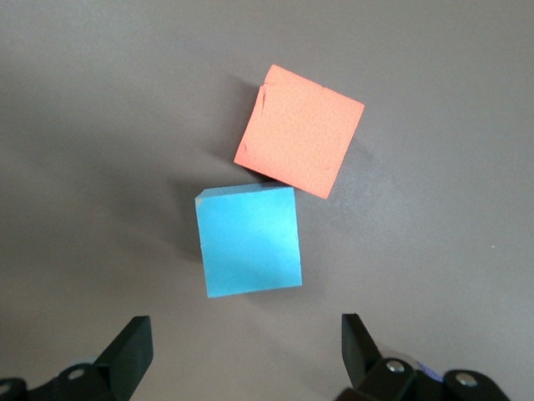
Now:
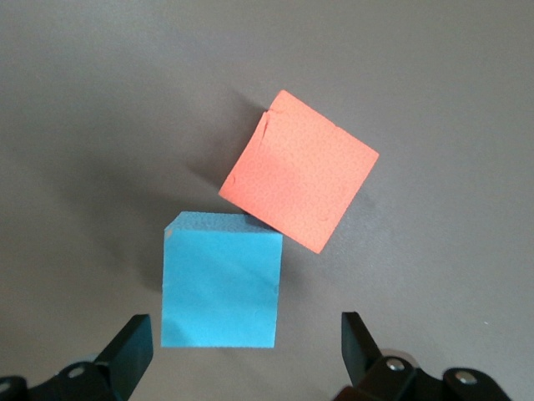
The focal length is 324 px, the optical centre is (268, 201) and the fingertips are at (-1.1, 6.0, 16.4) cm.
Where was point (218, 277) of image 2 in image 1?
[245, 232]
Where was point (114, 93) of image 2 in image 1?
[129, 97]
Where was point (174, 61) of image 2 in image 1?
[176, 59]
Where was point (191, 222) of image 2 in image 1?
[215, 192]
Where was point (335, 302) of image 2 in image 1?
[352, 248]
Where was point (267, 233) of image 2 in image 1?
[280, 189]
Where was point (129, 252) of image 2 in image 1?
[166, 232]
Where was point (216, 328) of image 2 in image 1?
[252, 276]
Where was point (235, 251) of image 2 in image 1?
[256, 208]
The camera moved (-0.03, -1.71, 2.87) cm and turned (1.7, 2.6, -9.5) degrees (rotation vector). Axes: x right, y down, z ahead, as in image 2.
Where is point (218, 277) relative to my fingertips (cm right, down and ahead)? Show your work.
Match in image 1: (245, 232)
Lens distortion: small
Without the rotation = (245, 232) rotated by (-1.7, -2.6, 9.5) degrees = (224, 236)
Disparity in y = 236 − 277 = -41 px
Pixels from centre = 236 − 201 = 35 px
Depth = (focal length × move down − pixels from centre × move ahead) / disparity = (324 × (-1.71) − 35 × 2.87) / (-41) = (-554.04 − 100.45) / (-41) = -654.49 / (-41) = 16.0 cm
Right of the camera = (x − centre x) × depth / focal length = (218 − 268) × 16.0 / 324 = -2.5 cm
Down from the camera = (y − centre y) × depth / focal length = (277 − 201) × 16.0 / 324 = 3.8 cm
Offset = (right, down, depth) − fingertips = (-2.5, 3.8, 16.0) − (-1.1, 6.0, 16.4) = (-1.4, -2.2, -0.4) cm
Would the fingertips close on that exact spot? no
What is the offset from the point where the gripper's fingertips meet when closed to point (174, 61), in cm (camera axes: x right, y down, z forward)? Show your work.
Match in image 1: (176, 59)
Lens distortion: small
Without the rotation = (176, 59) rotated by (-1.7, -2.6, 9.5) degrees = (185, 54)
Disparity in x = 185 − 174 = 11 px
Pixels from centre = 185 − 268 = -83 px
Depth = (focal length × move right − pixels from centre × move ahead) / disparity = (324 × (-0.03) − (-83) × 2.87) / 11 = (-9.72 − (-238.21)) / 11 = 228.49 / 11 = 20.8 cm
Right of the camera = (x − centre x) × depth / focal length = (174 − 268) × 20.8 / 324 = -6.0 cm
Down from the camera = (y − centre y) × depth / focal length = (61 − 201) × 20.8 / 324 = -9.0 cm
Offset = (right, down, depth) − fingertips = (-6.0, -9.0, 20.8) − (-1.1, 6.0, 16.4) = (-4.9, -15.0, 4.4) cm
Would the fingertips close on that exact spot? no
